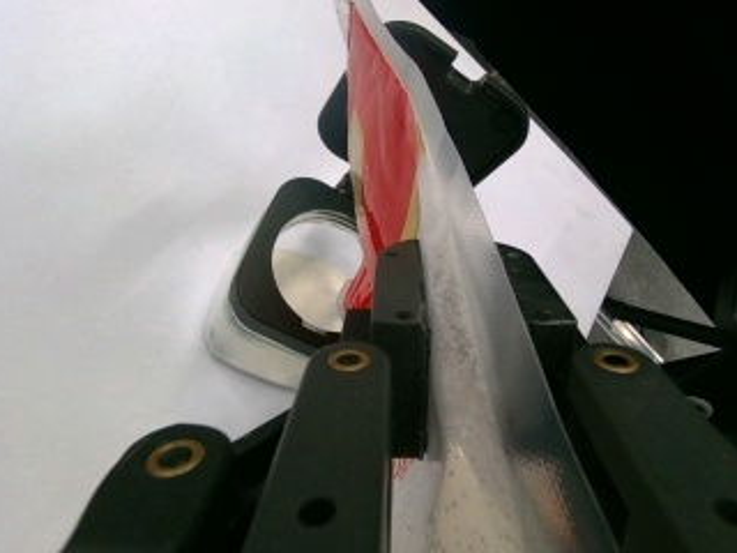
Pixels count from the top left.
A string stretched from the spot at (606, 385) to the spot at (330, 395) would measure 3.9 centimeters.
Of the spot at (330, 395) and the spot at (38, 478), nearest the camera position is the spot at (330, 395).
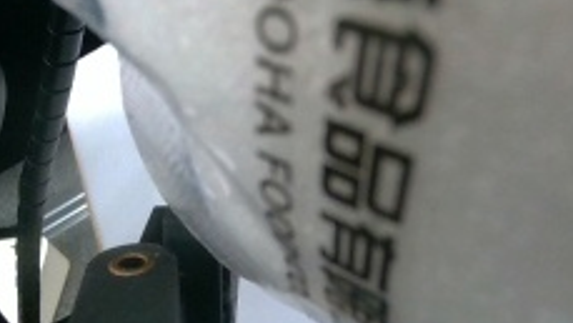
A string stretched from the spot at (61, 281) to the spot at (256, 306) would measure 107.8 centimeters.
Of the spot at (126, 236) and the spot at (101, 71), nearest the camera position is the spot at (126, 236).
